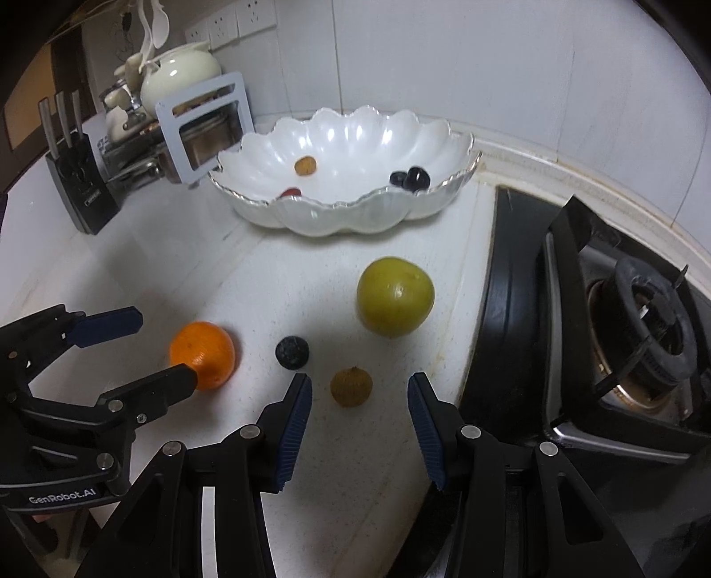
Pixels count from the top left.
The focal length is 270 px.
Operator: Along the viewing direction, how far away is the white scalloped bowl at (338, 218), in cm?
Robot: 18.7 cm
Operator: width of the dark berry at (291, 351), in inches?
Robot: 0.9 in
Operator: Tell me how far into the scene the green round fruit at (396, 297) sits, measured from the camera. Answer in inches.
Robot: 5.9 in
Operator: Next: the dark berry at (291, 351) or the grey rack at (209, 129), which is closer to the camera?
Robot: The dark berry
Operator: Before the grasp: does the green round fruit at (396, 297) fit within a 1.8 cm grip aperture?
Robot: No
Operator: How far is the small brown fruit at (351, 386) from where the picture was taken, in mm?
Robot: 143 mm
